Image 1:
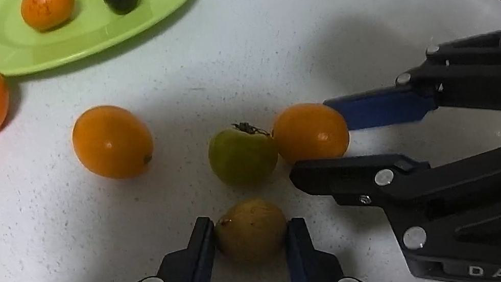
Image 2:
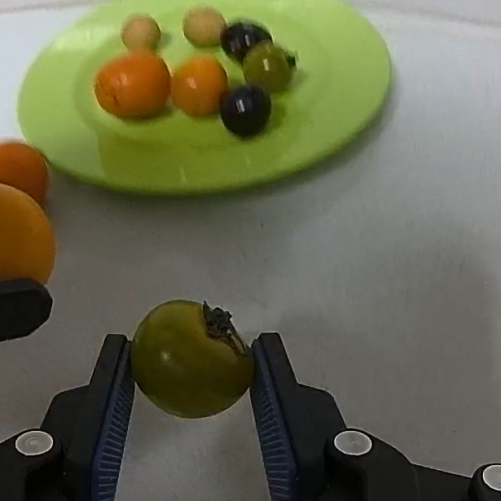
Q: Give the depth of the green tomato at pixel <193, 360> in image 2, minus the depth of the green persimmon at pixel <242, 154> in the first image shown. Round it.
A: -2 centimetres.
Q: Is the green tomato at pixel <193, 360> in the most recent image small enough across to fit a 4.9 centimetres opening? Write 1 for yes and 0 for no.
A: 1
